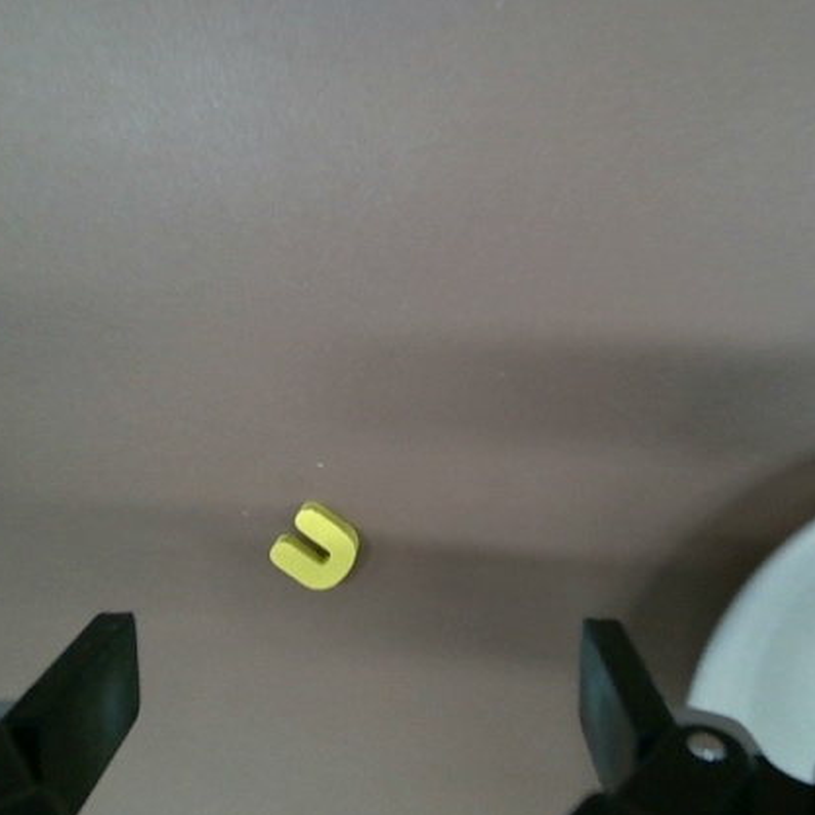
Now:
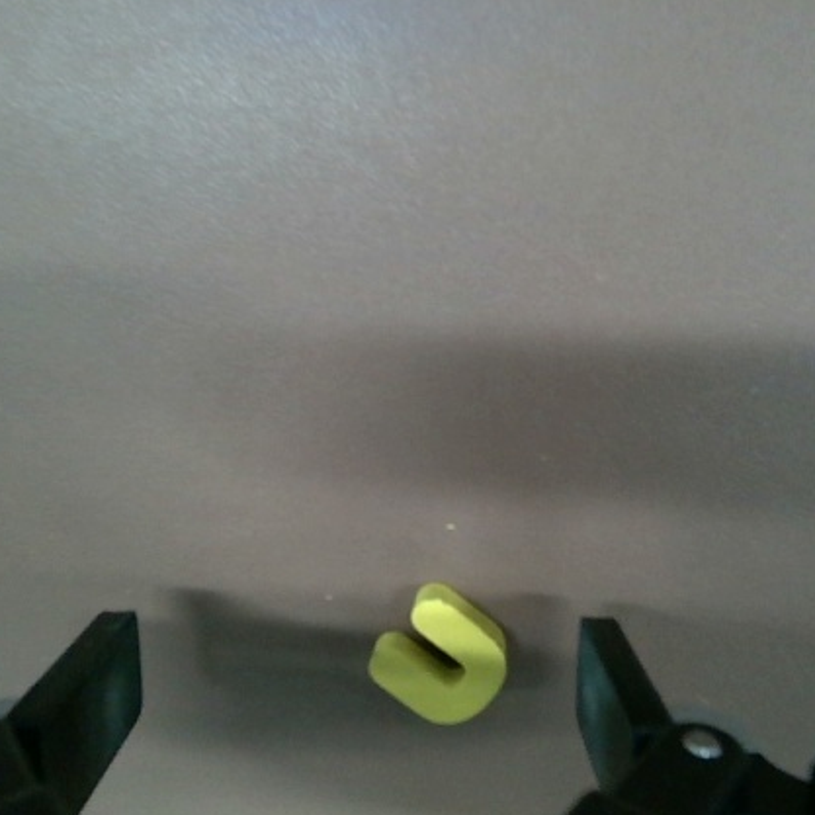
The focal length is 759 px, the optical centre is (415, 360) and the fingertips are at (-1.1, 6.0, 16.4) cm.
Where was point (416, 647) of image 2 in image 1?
[300, 542]
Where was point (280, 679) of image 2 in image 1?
[213, 566]
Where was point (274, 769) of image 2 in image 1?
[210, 625]
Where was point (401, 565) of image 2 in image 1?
[288, 490]
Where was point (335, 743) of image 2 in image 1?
[250, 606]
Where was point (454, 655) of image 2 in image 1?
[323, 546]
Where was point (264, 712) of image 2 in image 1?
[203, 588]
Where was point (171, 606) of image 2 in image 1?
[142, 525]
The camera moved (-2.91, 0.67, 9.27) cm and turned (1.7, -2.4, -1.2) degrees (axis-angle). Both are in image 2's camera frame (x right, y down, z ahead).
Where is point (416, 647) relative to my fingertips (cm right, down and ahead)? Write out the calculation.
Same point in image 1: (300, 542)
Lens distortion: small
Without the rotation = (300, 542) rotated by (-1.7, 2.4, 1.2) degrees = (328, 563)
Shift in x = 328 - 416 = -88 px
Pixels from centre = 328 - 415 = -87 px
Depth = (focal length * move right - pixels from centre * move ahead) / shift = (759 * (-2.91) - (-87) * 9.27) / (-88) = (-2208.69 - (-806.49)) / (-88) = -1402.2 / (-88) = 15.9 cm
Right of the camera = (x - centre x) * depth / focal length = (416 - 415) * 15.9 / 759 = 0.0 cm
Down from the camera = (y - centre y) * depth / focal length = (647 - 360) * 15.9 / 759 = 6.0 cm
From the fingertips = (right, down, depth) - fingertips = (0.0, 6.0, 15.9) - (-1.1, 6.0, 16.4) = (1.1, 0.0, -0.5) cm
Between the fingers? yes
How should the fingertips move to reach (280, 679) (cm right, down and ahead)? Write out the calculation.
Same point in image 1: (213, 566)
Lens distortion: small
Without the rotation = (213, 566) rotated by (-1.7, 2.4, 1.2) degrees = (241, 584)
Shift in y = 584 - 679 = -95 px
Pixels from centre = 584 - 360 = 224 px
Depth = (focal length * move down - pixels from centre * move ahead) / shift = (759 * 0.67 - 224 * 9.27) / (-95) = (508.53 - 2076.48) / (-95) = -1567.95 / (-95) = 16.5 cm
Right of the camera = (x - centre x) * depth / focal length = (280 - 415) * 16.5 / 759 = -2.9 cm
Down from the camera = (y - centre y) * depth / focal length = (679 - 360) * 16.5 / 759 = 6.9 cm
From the fingertips = (right, down, depth) - fingertips = (-2.9, 6.9, 16.5) - (-1.1, 6.0, 16.4) = (-1.8, 0.9, 0.1) cm
Between the fingers? yes
